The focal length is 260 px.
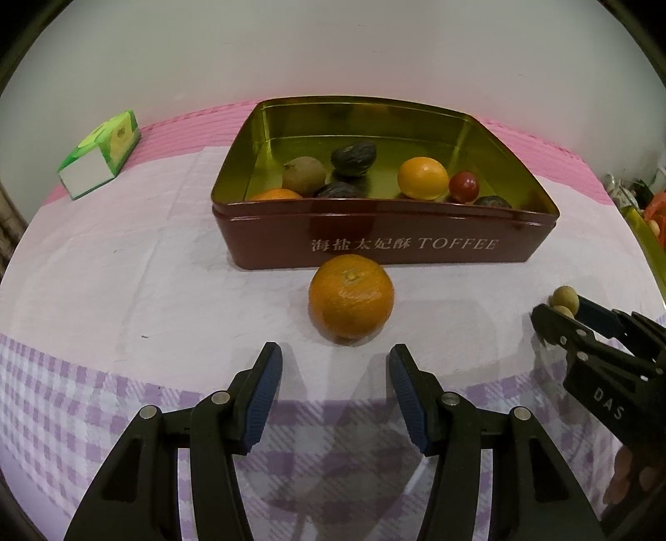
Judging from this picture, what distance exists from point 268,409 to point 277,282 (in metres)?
0.078

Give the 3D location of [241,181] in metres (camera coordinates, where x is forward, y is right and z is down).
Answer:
(0.175, -0.070, -0.076)

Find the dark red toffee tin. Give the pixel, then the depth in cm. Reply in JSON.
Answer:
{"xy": [271, 246], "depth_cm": 13.8}

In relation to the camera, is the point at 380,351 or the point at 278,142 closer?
the point at 380,351

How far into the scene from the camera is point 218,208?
11.7 cm

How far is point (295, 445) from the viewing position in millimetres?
103

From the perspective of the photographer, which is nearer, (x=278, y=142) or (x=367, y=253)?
(x=367, y=253)

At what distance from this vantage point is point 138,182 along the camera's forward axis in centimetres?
21.2

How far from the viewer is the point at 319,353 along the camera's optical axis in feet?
0.423

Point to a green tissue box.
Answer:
(102, 160)

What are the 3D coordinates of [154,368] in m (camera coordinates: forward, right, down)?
(0.116, -0.104, 0.050)

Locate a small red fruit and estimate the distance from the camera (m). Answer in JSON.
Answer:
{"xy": [463, 187], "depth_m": 0.182}

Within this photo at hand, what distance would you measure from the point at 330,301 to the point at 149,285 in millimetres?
130

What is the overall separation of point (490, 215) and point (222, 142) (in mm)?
284

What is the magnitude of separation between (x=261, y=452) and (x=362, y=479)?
0.163ft

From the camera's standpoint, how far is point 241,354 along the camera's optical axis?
12.6cm

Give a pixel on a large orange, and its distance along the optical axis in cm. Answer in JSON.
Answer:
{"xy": [351, 302], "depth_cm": 11.3}

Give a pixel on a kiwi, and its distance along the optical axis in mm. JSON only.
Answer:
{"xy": [304, 175], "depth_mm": 138}

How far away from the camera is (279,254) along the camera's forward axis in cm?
14.4

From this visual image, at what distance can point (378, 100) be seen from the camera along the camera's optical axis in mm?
216

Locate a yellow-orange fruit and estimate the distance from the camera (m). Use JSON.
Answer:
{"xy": [423, 177], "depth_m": 0.173}

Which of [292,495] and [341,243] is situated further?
[341,243]

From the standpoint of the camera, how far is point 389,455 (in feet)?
0.332
